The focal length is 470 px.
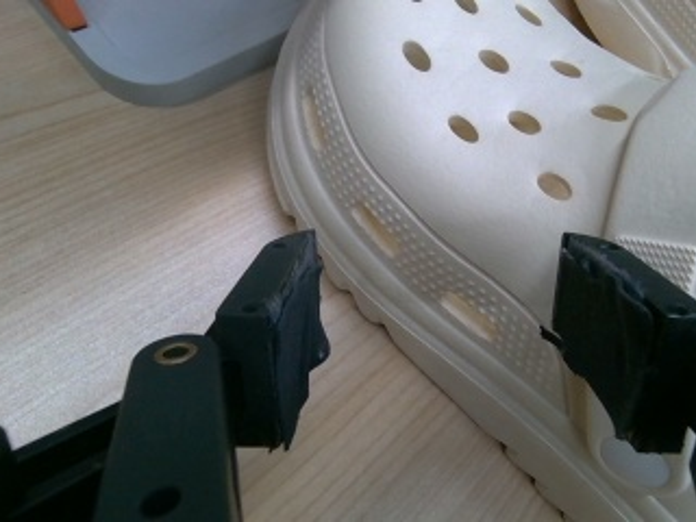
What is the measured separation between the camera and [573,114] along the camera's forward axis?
0.118 meters

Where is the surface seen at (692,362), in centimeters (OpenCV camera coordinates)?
(5.1, 1.5, 6.4)

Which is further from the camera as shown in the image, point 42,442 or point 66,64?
point 66,64

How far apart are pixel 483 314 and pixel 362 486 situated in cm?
6.8

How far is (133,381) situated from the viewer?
0.064 meters

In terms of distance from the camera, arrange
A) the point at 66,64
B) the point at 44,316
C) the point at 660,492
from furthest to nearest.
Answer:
the point at 66,64
the point at 44,316
the point at 660,492

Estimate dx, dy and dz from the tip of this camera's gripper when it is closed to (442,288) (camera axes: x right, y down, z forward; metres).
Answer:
(0.006, 0.006, 0.020)

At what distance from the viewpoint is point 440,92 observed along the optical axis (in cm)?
12.5

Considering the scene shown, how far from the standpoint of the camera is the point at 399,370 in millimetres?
161

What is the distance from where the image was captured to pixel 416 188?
0.123 meters

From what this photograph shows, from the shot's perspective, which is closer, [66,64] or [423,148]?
[423,148]

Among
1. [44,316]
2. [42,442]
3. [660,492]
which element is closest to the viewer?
[42,442]

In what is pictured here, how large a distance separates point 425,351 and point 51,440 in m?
0.104

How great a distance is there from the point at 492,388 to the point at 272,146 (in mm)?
103

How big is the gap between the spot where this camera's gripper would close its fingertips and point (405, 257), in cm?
2.3

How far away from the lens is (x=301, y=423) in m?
0.149

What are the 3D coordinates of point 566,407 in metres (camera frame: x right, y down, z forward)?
(0.059, 0.040, 0.122)

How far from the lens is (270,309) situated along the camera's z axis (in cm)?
7.3

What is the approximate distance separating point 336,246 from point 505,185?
57mm

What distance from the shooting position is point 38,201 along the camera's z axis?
153 mm

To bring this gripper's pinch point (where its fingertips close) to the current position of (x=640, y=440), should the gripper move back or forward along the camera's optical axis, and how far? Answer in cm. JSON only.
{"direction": "back", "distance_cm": 3.9}

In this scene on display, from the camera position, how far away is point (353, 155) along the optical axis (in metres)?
0.131

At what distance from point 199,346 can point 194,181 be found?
108 millimetres

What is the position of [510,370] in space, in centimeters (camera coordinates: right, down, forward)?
(4.6, 3.1, 13.0)

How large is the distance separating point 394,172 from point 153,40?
104 millimetres

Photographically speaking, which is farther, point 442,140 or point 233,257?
point 233,257

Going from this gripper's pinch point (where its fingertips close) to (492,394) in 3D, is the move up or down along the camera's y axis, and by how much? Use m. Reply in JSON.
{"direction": "down", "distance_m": 0.038}
